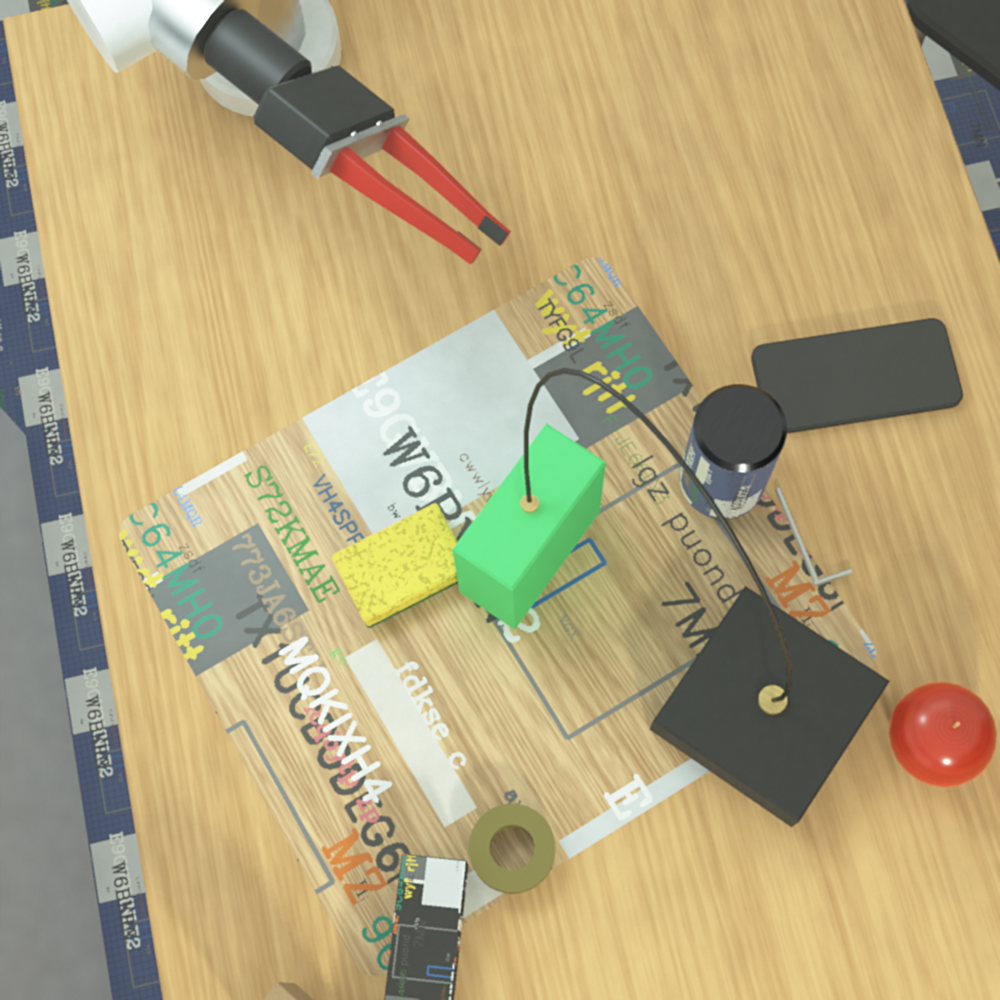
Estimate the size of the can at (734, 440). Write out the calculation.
Real span ≈ 8.7 cm
Opposite edges: (711, 494), (758, 388)
Span in the image = √((758 − 711)² + (494 − 388)²) = 116 px
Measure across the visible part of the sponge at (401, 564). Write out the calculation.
Real span ≈ 6.1 cm
Opposite edges: (384, 529), (420, 601)
Span in the image = √((420 − 384)² + (601 − 529)²) = 80 px
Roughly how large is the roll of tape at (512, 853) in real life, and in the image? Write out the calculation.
Real span ≈ 6.3 cm
Opposite edges: (512, 803), (512, 893)
Span in the image = 893 − 803 = 90 px
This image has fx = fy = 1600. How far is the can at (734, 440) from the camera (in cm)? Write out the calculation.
Depth = focal length × real span / span in the image = 1600 × 8.7 / 116 = 120.0 cm
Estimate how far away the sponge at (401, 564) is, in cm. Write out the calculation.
Depth = focal length × real span / span in the image = 1600 × 6.1 / 80 = 122.0 cm
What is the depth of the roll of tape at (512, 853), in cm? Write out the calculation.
Depth = focal length × real span / span in the image = 1600 × 6.3 / 90 = 112.0 cm
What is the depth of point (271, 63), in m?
1.047
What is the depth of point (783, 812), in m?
1.125
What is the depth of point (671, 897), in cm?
114.2
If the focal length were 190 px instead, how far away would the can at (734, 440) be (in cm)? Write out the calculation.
Depth = focal length × real span / span in the image = 190 × 8.7 / 116 = 14.2 cm
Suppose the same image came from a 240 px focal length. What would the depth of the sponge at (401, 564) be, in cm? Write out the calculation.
Depth = focal length × real span / span in the image = 240 × 6.1 / 80 = 18.3 cm
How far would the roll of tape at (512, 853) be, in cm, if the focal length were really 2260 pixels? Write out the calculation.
Depth = focal length × real span / span in the image = 2260 × 6.3 / 90 = 158.2 cm
